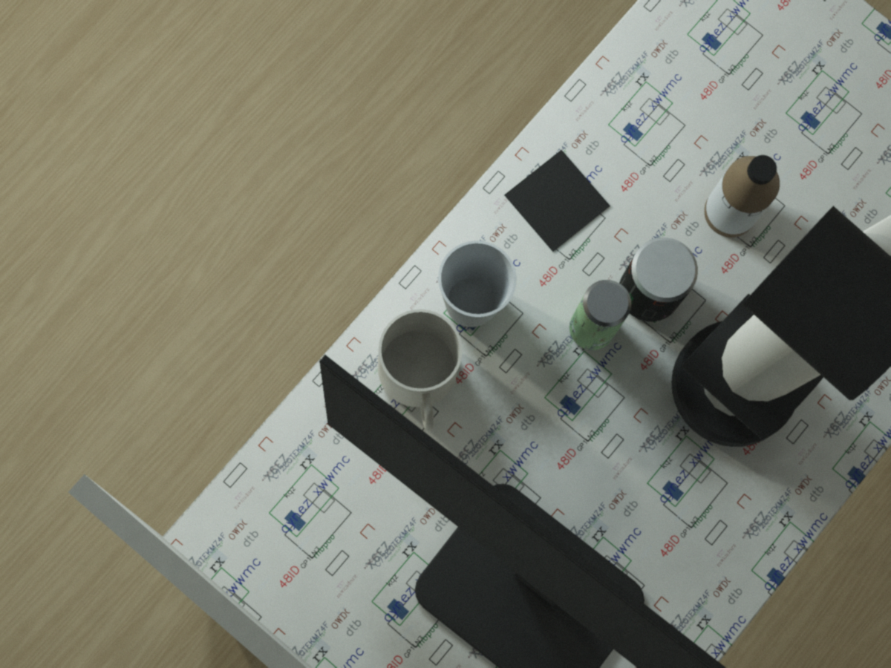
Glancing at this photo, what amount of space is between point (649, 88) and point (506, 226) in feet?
0.804

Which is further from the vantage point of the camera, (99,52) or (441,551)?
(99,52)

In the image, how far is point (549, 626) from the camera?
6.221 feet

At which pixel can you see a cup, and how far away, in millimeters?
(476, 282), 1981 millimeters

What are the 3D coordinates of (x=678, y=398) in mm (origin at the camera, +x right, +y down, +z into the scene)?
(265, 74, 1938)

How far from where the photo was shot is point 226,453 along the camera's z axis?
2777 millimetres

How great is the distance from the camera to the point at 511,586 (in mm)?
1903

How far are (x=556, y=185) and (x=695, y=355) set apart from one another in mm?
303

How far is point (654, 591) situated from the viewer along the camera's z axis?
1.920 m

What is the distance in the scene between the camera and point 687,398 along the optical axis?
1.932 metres

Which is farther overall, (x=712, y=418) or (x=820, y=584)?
(x=820, y=584)

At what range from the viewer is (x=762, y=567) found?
1.931 m

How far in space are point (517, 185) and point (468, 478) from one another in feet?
2.081

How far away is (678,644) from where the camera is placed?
1441 mm

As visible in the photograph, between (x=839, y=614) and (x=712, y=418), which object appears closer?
(x=712, y=418)

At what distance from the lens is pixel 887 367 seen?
1.345 metres

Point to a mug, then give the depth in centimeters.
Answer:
(419, 360), 195.8 centimeters

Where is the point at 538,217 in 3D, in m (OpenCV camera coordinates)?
(0.109, -0.137, 2.002)

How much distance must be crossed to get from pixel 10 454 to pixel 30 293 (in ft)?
0.883
